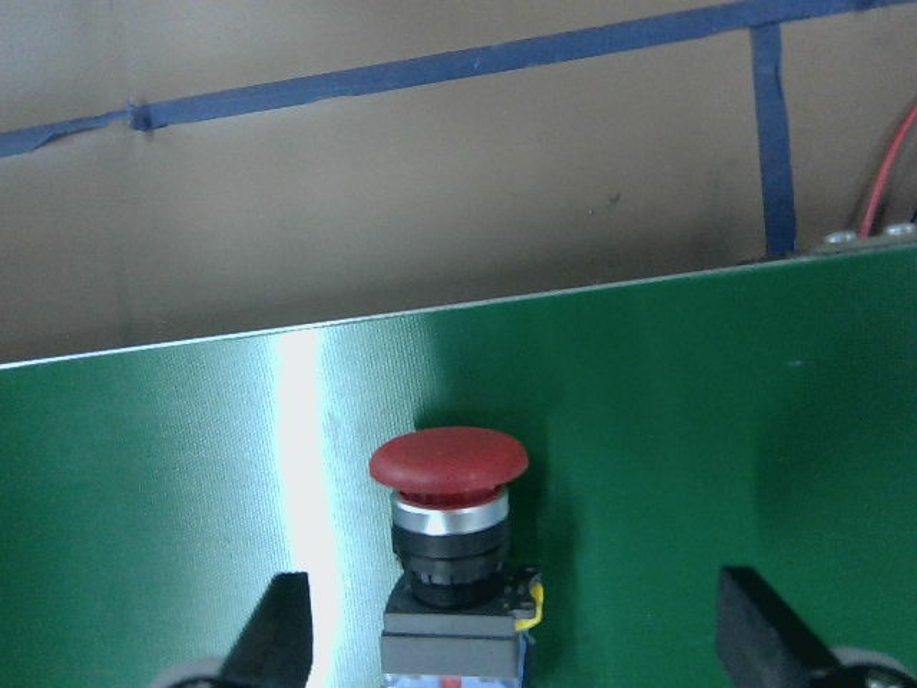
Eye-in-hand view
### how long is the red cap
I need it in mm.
40

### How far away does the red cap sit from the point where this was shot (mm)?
162

